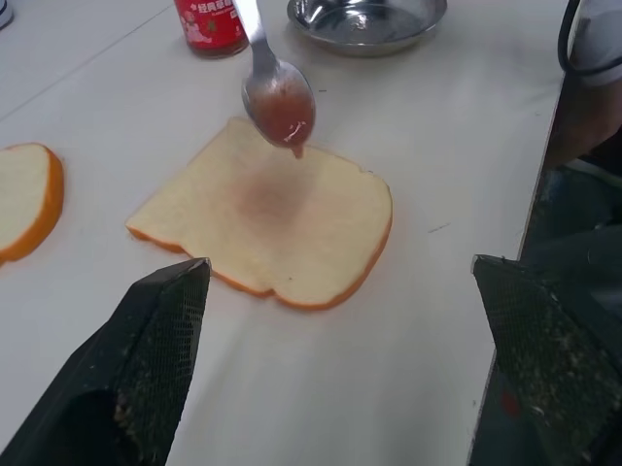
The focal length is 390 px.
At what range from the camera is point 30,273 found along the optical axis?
0.717 ft

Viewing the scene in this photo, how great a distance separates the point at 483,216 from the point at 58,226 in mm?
260

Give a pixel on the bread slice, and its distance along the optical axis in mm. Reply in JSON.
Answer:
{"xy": [276, 220], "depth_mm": 220}

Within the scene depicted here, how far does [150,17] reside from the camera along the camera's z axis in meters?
0.405

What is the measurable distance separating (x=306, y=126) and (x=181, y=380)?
11.1 centimetres

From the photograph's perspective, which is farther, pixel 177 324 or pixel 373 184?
pixel 373 184

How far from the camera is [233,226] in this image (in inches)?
8.68

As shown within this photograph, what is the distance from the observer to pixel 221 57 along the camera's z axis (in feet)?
1.135

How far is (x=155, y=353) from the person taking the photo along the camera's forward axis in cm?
6.6

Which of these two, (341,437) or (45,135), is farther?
(45,135)

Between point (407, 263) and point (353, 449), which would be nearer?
point (353, 449)

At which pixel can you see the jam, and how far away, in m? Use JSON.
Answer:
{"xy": [288, 120], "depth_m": 0.154}

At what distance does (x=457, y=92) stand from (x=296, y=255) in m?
0.195

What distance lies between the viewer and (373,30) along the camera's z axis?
35.1 cm

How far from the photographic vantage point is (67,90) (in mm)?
331

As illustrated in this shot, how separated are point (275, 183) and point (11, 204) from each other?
0.160 meters

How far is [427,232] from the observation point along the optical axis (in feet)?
0.722

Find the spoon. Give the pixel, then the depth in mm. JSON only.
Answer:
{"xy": [274, 85], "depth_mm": 148}

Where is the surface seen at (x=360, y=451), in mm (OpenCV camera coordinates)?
(20, 90, 156)

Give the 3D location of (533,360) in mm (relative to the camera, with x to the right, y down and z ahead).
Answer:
(43, 25, 74)
